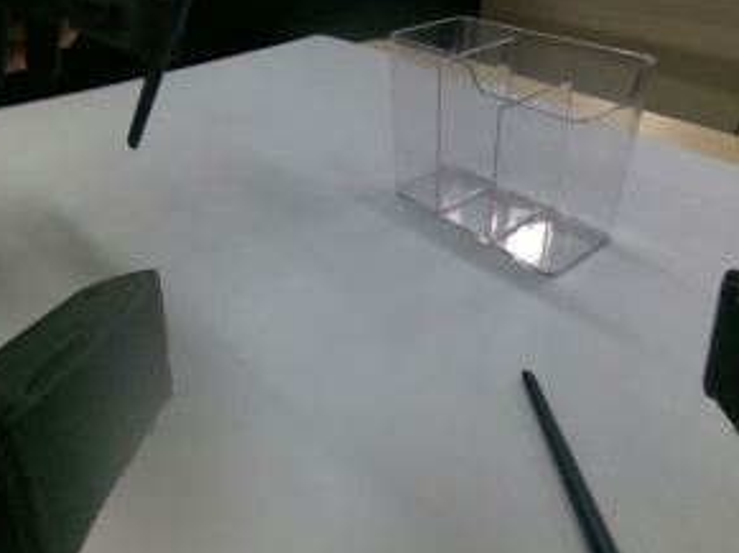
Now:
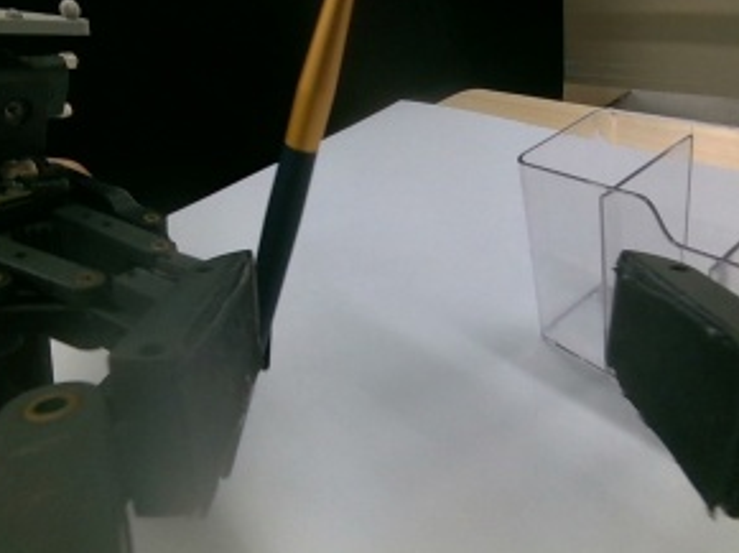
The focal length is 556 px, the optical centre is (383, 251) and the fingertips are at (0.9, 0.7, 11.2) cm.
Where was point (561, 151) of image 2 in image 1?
[423, 39]
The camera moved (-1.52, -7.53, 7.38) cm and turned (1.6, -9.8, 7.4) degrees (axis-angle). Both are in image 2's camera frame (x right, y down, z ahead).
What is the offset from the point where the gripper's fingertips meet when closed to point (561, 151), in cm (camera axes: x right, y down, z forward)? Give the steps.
Same point in image 1: (423, 39)
Lens distortion: small
With the camera's turn undone = (423, 39) rotated by (-1.6, 9.8, -7.4) degrees = (492, 42)
Disparity in y = 42 - 151 = -109 px
Pixels from centre = 42 - 251 = -209 px
Depth = (focal length · move down - pixels from centre · move ahead) / disparity = (556 · (-7.53) - (-209) · 7.38) / (-109) = (-4186.68 - (-1542.42)) / (-109) = -2644.26 / (-109) = 24.3 cm
Right of the camera = (x - centre x) · depth / focal length = (561 - 383) · 24.3 / 556 = 7.8 cm
Down from the camera = (y - centre y) · depth / focal length = (151 - 251) · 24.3 / 556 = -4.4 cm
Offset = (right, down, depth) - fingertips = (7.8, -4.4, 24.3) - (0.9, 0.7, 11.2) = (6.9, -5.1, 13.1) cm
Between the fingers? no
